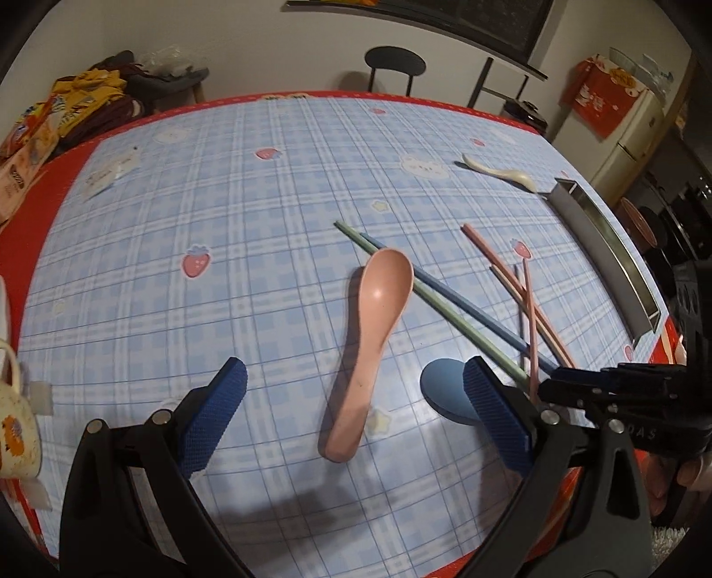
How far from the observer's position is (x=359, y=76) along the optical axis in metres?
0.975

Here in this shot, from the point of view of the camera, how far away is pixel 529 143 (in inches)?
19.38

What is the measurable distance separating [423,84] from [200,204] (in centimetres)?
135.4

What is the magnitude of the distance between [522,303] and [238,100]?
0.502 meters

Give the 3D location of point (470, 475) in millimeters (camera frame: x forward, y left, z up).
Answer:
(141, -77, -128)

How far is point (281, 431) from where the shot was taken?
14.2cm

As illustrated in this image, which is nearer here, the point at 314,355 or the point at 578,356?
the point at 314,355

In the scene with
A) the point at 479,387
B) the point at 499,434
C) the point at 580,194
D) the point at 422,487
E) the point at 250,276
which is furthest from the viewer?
the point at 580,194

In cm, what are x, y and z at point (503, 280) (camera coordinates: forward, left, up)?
(23.2, -13.9, 0.5)

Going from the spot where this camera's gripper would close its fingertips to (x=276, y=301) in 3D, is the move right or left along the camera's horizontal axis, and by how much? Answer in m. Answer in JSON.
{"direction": "left", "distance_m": 0.056}

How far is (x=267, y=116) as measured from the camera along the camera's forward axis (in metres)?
0.329

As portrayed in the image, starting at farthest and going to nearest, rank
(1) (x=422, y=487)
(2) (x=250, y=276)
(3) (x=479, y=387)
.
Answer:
(2) (x=250, y=276), (1) (x=422, y=487), (3) (x=479, y=387)

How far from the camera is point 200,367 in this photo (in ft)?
0.495

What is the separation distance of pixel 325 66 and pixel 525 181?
1029mm

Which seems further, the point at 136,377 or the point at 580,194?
the point at 580,194

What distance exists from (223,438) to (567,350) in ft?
0.959

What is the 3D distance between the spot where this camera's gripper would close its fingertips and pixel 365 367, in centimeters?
2.6

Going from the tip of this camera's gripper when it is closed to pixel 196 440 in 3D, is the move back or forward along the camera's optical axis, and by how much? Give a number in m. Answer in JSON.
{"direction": "back", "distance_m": 0.068}

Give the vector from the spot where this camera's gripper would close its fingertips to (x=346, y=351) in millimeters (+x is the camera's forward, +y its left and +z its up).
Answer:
(46, 6, -9)

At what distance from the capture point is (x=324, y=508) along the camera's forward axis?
120 mm

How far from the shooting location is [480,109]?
4.147ft

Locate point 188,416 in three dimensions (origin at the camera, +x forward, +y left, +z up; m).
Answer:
(0.066, 0.051, -0.040)

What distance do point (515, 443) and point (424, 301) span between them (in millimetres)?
147

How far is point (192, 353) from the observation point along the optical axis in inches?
6.08

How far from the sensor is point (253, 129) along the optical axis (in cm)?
30.5

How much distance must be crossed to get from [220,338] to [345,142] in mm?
272

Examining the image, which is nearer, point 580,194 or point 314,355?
point 314,355
